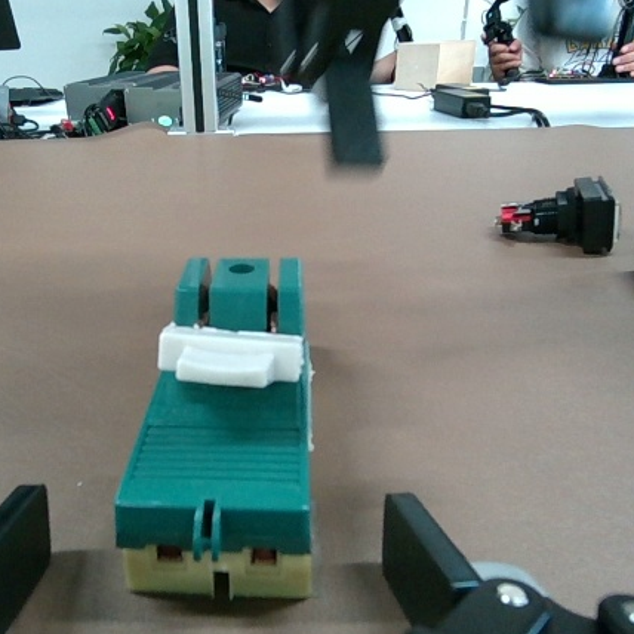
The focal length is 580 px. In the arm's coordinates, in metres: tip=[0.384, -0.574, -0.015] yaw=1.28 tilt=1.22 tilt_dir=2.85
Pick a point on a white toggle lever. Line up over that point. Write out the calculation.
White toggle lever: at (230, 357)
Going straight down, the gripper lands at: (220, 519)
Error right in the image: about 0.005 m
Error up in the image: about 0.012 m
Image right, in the arm's axes = (cos(yaw), sin(yaw)) = (cos(1.28), sin(1.28)) = (0.287, 0.958)
Image up, in the arm's axes = (-sin(yaw), cos(yaw)) = (-0.958, 0.287)
Move = error right * image right + error up * image up = 0.005 * (0.287, 0.958) + 0.012 * (-0.958, 0.287) = (-0.010, 0.008) m
Goal = tip + move = (0.384, -0.574) + (-0.010, 0.008) = (0.374, -0.566) m
Distance to move = sqrt((-0.010)^2 + 0.008^2) = 0.013 m
Lined up before moving (within 0.02 m)? 0.013 < 0.02, so yes
